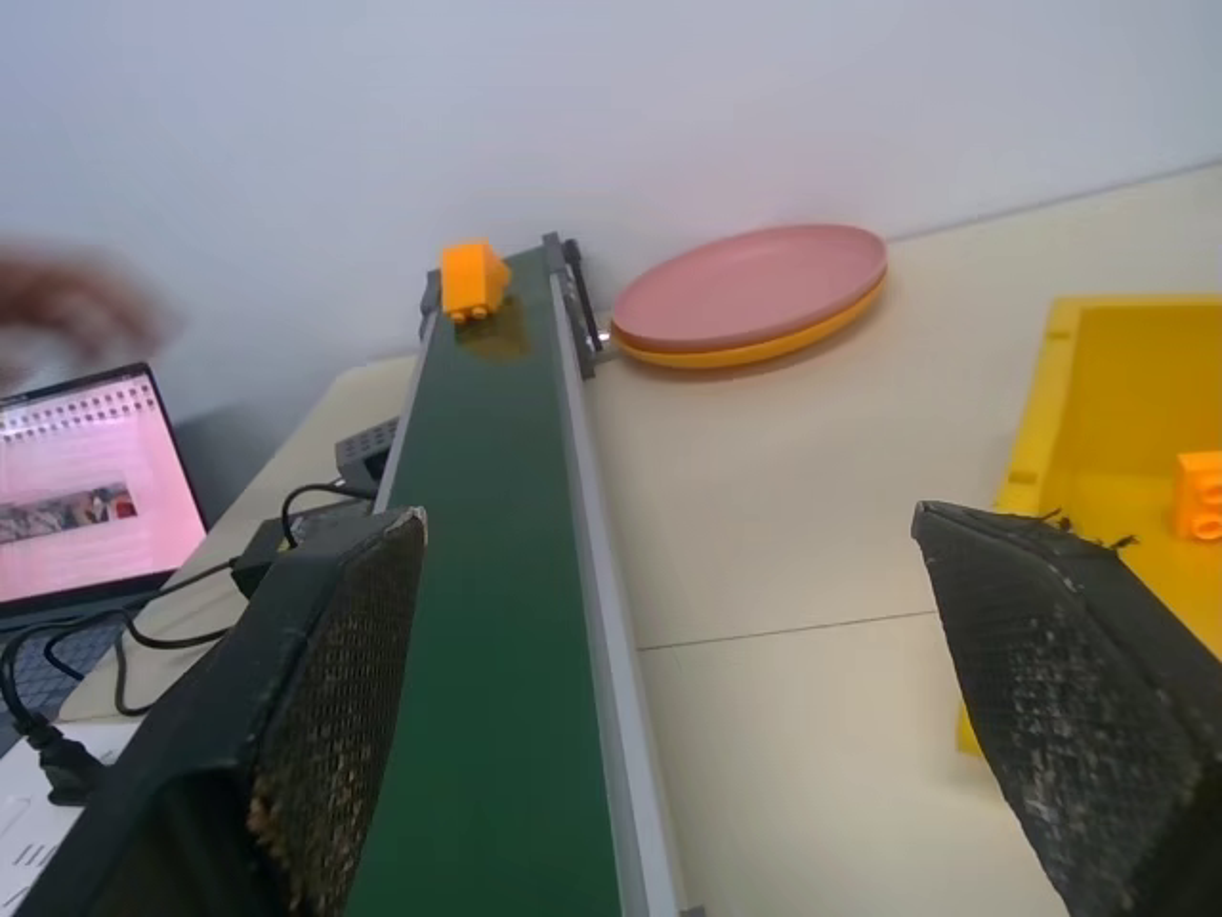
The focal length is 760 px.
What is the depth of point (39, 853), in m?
0.320
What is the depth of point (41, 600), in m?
0.927
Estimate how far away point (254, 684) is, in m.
0.062
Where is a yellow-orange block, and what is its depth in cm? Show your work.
Pixel: (472, 272)
Edge pixels: (476, 241), (476, 318)
Size in pixels = 318 − 241 = 77 px
Real size ≈ 5.9 cm
Distance from the camera = focal length × real size ÷ size in pixels = 760 × 5.9 ÷ 77 = 58.2 cm
